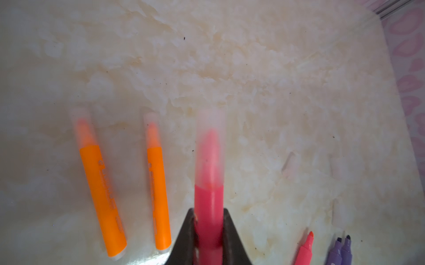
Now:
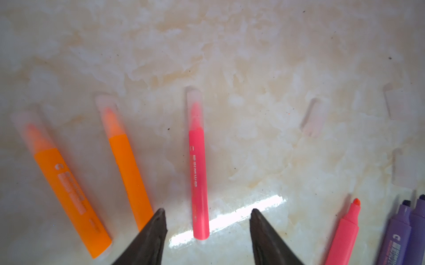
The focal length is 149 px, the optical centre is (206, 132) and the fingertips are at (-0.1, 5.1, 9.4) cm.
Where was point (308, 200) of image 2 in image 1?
[281, 228]
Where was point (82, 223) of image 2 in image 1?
[107, 220]
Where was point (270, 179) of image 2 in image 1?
[258, 207]
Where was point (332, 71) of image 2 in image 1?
[302, 136]
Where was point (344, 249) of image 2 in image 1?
out of view
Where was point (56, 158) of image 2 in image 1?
[97, 155]
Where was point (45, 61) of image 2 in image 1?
[106, 71]
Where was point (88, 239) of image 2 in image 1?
[110, 237]
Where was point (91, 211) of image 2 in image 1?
[116, 210]
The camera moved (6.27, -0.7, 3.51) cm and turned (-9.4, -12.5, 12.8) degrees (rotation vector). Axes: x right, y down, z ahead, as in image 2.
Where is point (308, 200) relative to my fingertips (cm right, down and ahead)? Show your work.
Match in image 1: (281, 228)
Lens distortion: small
Without the rotation = (281, 228) rotated by (9.4, 12.5, -12.8) degrees = (338, 185)
Shift in x = 338 − 308 = 30 px
Pixels from centre = 338 − 206 = 132 px
Depth = (focal length × move right − pixels from centre × move ahead) / shift = (149 × 6.27 − 132 × 3.51) / 30 = (934.23 − 463.32) / 30 = 470.91 / 30 = 15.7 cm
Right of the camera ≈ 10.7 cm
Down from the camera ≈ 6.8 cm
Offset = (right, down, depth) − fingertips = (10.7, 6.8, 15.7) − (-0.1, 5.1, 9.4) = (10.8, 1.7, 6.3) cm
Between the fingers? no
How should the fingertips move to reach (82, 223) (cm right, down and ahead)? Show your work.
Match in image 1: (107, 220)
Lens distortion: small
Without the rotation = (107, 220) rotated by (9.4, 12.5, -12.8) degrees = (169, 196)
Shift in x = 169 − 82 = 87 px
Pixels from centre = 169 − 206 = -37 px
Depth = (focal length × move right − pixels from centre × move ahead) / shift = (149 × 6.27 − (-37) × 3.51) / 87 = (934.23 − (-129.87)) / 87 = 1064.1 / 87 = 12.2 cm
Right of the camera ≈ -10.2 cm
Down from the camera ≈ 7.0 cm
Offset = (right, down, depth) − fingertips = (-10.2, 7.0, 12.2) − (-0.1, 5.1, 9.4) = (-10.1, 1.9, 2.8) cm
Between the fingers? no
